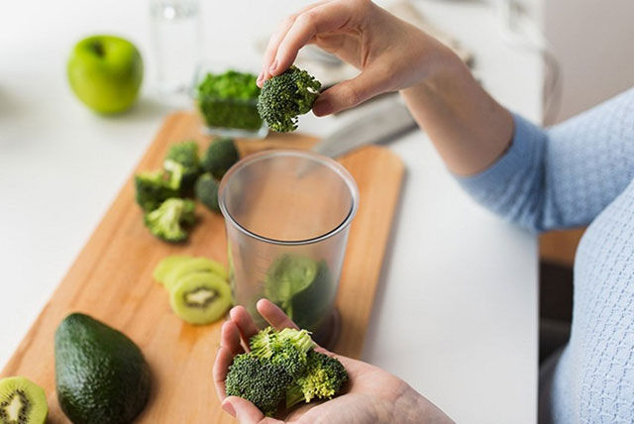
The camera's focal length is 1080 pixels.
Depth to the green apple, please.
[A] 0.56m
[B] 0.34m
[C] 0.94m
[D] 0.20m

[C]

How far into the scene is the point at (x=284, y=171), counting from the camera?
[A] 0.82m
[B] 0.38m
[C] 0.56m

[A]

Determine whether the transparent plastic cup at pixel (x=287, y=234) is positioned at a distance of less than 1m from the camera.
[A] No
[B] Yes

[B]

